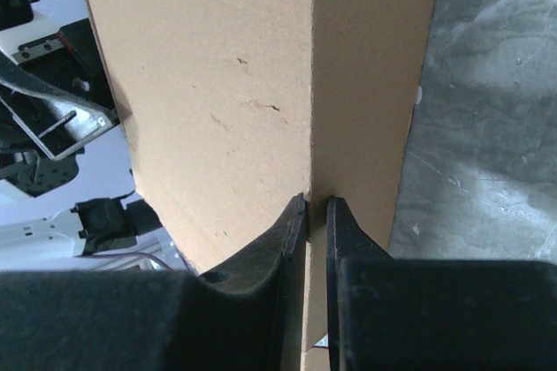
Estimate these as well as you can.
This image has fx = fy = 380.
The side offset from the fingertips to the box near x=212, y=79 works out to 5 cm to the left.
